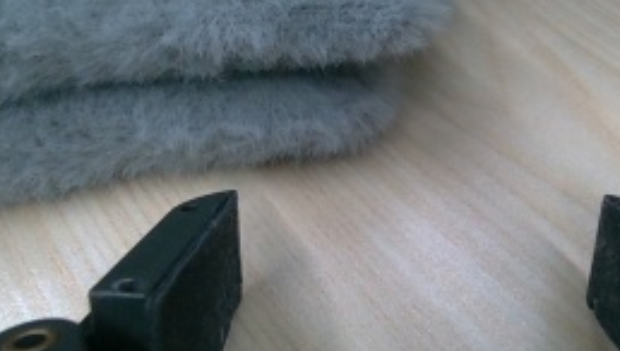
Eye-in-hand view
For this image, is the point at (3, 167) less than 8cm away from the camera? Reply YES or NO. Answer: NO
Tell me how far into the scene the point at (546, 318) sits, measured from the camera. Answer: 9.8cm
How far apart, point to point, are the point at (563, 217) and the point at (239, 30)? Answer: 7.8cm
